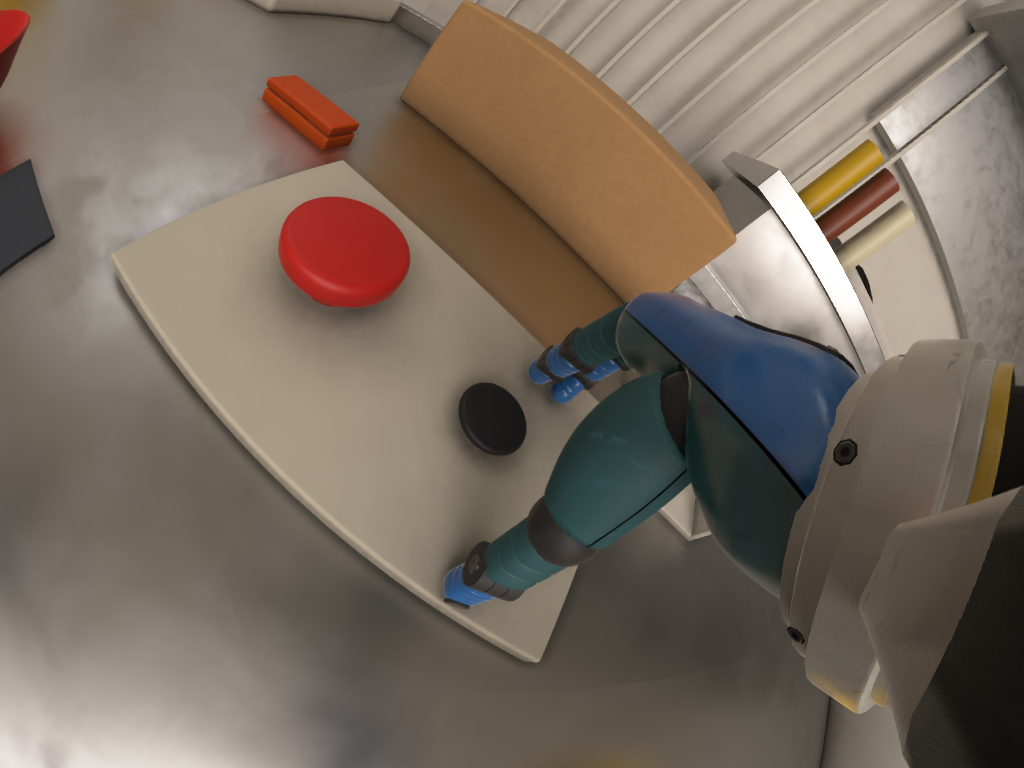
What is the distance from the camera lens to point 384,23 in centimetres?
46.2

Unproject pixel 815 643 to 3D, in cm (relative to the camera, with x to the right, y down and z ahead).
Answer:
(4.1, 3.5, 3.3)

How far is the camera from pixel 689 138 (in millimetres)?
1015

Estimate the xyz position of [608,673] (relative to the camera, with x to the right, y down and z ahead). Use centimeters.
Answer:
(5.2, 15.5, 16.7)

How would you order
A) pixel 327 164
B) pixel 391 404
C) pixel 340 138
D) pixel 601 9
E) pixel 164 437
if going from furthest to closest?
1. pixel 601 9
2. pixel 340 138
3. pixel 327 164
4. pixel 391 404
5. pixel 164 437

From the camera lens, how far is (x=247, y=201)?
0.509 feet

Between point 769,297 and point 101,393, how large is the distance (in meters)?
0.80

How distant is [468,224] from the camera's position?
0.28 meters

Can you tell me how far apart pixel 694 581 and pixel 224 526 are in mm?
290

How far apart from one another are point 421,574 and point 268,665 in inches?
2.71

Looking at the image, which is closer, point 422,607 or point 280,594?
point 280,594

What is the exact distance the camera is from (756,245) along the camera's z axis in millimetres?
544

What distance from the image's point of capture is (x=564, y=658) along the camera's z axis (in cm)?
15.8

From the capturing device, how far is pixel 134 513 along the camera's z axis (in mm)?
85

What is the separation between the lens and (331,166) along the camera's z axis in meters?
0.20

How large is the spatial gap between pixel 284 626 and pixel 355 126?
0.30 m

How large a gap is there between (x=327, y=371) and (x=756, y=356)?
5.80 inches

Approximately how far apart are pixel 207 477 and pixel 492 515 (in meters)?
0.12

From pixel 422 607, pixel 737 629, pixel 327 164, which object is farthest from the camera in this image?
pixel 737 629

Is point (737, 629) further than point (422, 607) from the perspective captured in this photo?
Yes

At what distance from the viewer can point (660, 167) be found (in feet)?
0.92

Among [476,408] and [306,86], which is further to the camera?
[306,86]

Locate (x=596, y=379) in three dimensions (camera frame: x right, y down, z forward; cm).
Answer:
(4.4, -0.2, 20.2)
